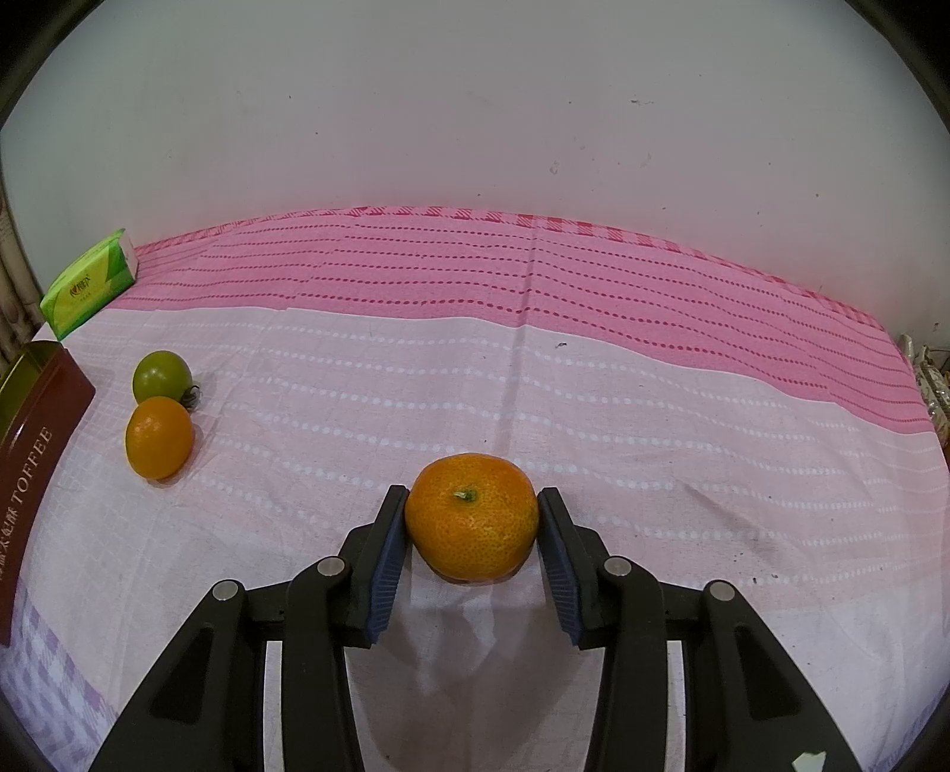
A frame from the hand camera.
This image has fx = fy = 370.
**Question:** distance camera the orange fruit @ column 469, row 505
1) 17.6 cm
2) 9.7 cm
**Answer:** 2

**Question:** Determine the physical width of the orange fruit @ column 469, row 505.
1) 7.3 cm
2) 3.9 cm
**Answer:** 2

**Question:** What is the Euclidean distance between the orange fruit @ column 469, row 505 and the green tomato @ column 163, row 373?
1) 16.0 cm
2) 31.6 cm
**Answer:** 1

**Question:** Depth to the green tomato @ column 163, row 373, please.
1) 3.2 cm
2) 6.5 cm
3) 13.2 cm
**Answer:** 3

